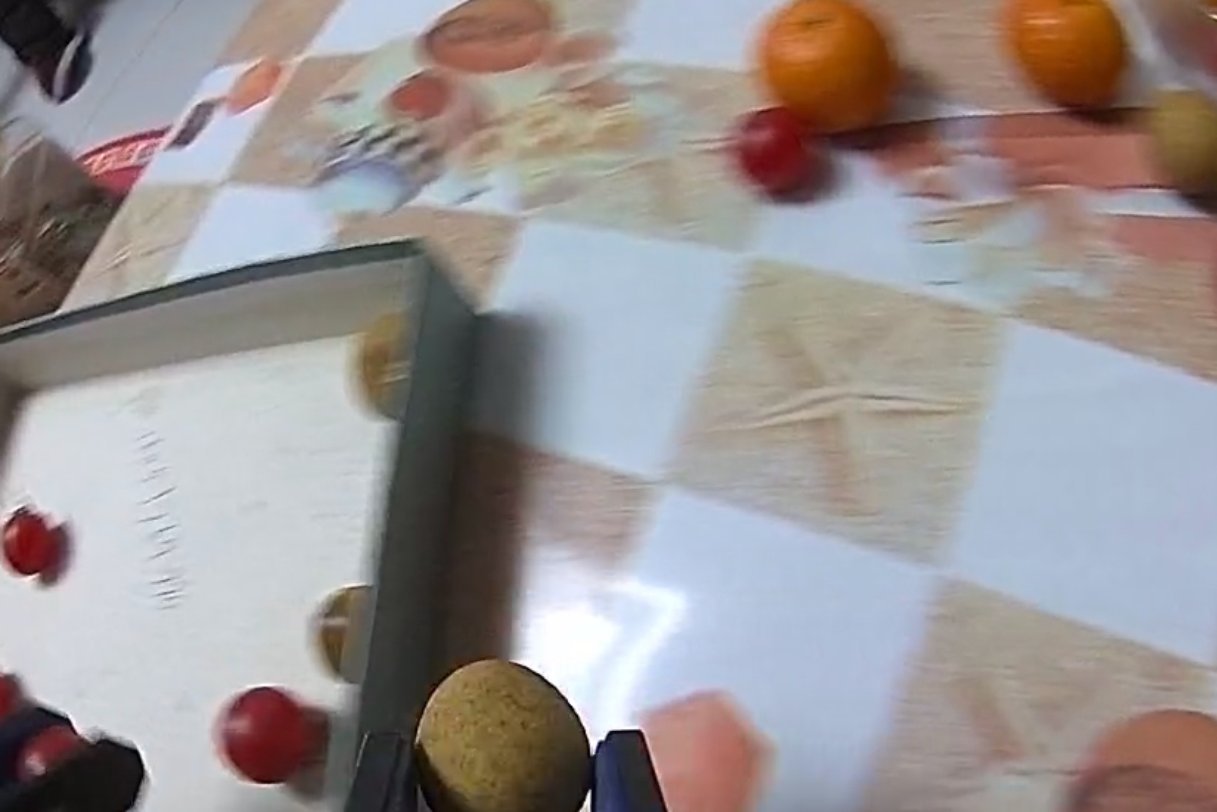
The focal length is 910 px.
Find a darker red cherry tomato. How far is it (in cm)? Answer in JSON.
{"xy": [270, 735], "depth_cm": 19.9}
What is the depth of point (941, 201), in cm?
19.4
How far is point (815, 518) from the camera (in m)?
0.186
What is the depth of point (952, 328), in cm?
18.4
